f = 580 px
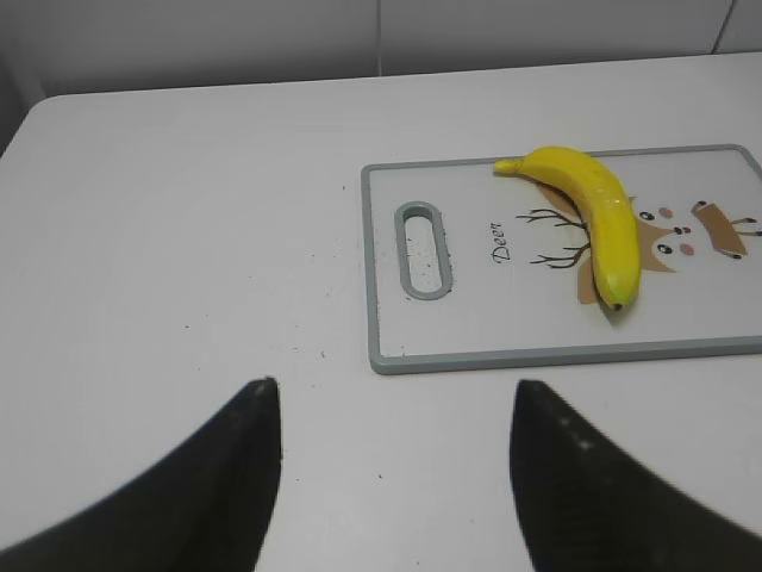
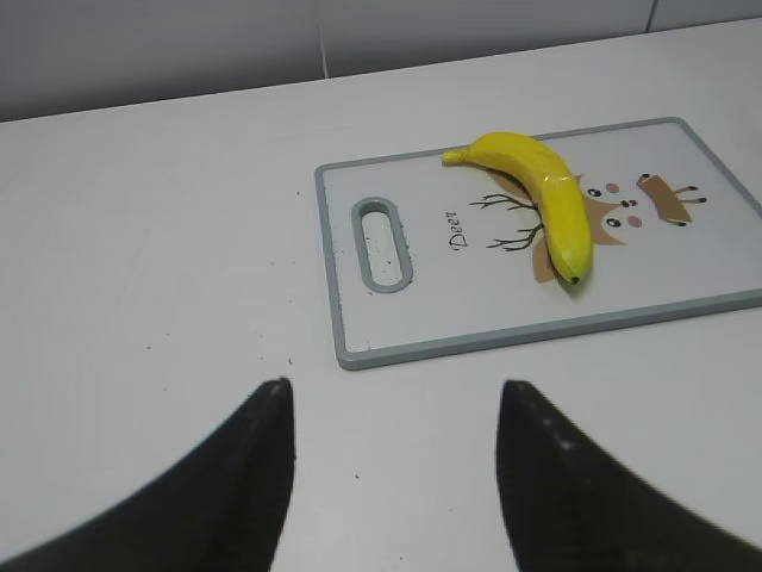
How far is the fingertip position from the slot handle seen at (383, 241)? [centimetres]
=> 38.5
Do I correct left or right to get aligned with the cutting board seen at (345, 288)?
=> left
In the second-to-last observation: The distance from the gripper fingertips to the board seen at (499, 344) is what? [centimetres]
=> 31.9
